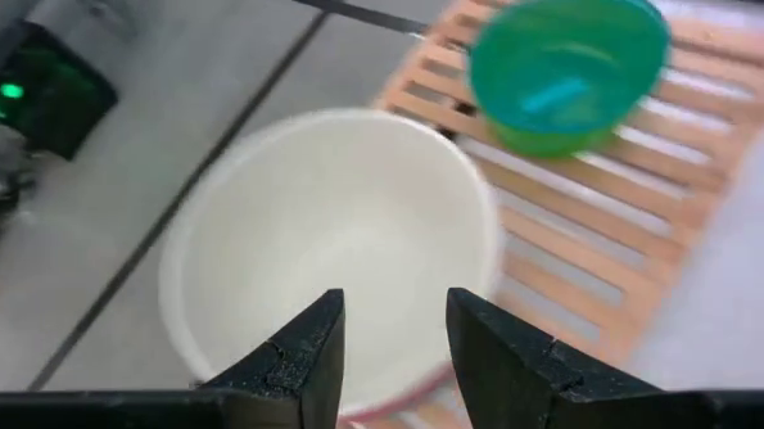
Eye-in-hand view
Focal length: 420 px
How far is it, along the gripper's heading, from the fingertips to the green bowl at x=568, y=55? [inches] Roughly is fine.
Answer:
9
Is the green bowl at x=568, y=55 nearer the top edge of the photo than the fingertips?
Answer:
yes
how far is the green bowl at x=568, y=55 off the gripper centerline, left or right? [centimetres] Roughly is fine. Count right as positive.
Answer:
15
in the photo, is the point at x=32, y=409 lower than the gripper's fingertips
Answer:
yes
